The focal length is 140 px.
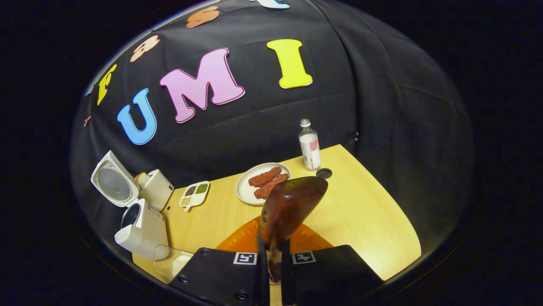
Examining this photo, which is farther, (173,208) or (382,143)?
(382,143)

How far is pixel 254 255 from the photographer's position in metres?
0.06

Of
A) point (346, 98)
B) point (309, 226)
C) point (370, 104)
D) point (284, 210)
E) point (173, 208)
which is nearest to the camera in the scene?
point (284, 210)

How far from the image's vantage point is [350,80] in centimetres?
54.3

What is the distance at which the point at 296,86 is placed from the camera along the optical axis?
53.4cm

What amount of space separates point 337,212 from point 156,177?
31.16 inches

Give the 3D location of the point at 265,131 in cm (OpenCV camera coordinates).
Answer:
(-3.2, -12.9, 62.4)

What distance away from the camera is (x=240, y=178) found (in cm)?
50.0

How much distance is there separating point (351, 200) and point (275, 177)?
0.27m

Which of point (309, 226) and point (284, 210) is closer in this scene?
point (284, 210)

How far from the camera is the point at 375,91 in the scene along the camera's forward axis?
448 millimetres

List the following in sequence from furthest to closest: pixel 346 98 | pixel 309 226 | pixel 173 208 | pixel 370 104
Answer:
1. pixel 346 98
2. pixel 370 104
3. pixel 173 208
4. pixel 309 226

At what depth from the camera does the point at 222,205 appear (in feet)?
1.41

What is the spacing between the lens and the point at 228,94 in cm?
50.3

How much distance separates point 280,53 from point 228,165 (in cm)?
67.8

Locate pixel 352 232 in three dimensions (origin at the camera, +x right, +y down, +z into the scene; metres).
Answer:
(0.179, 0.193, 0.219)

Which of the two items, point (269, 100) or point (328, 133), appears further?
point (328, 133)

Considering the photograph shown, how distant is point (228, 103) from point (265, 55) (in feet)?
1.00

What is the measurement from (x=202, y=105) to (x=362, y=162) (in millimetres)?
990

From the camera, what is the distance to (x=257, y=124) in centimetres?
59.9

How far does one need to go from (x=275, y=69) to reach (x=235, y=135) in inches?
15.42

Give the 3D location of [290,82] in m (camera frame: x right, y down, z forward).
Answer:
(0.083, -0.373, 0.522)

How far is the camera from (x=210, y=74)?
0.44 metres
